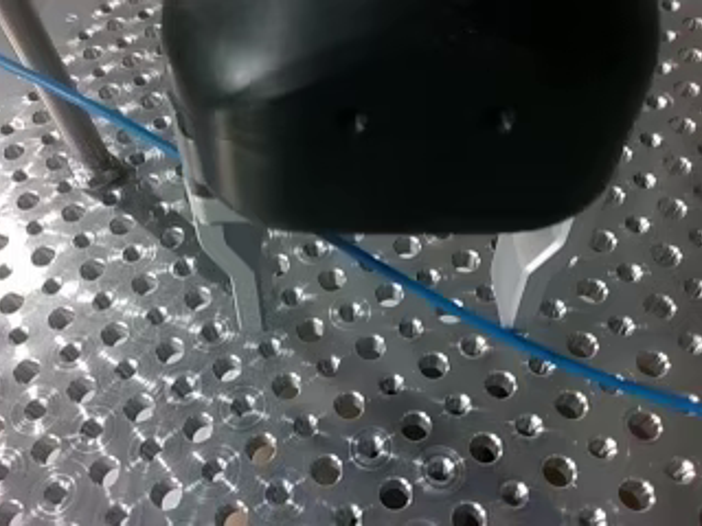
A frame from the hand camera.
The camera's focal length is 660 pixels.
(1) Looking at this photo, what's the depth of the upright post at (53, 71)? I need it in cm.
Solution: 21.1 cm
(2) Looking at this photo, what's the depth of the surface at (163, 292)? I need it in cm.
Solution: 22.2 cm
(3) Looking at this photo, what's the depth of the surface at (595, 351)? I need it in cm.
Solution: 20.1 cm
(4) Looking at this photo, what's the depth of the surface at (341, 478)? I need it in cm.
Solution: 18.4 cm
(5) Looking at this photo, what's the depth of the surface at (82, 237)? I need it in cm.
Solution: 23.8 cm
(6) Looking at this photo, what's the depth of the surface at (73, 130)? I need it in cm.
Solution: 22.9 cm
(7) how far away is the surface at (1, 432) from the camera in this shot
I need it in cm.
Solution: 19.8 cm
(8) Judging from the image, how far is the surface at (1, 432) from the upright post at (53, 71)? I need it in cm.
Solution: 11.3 cm
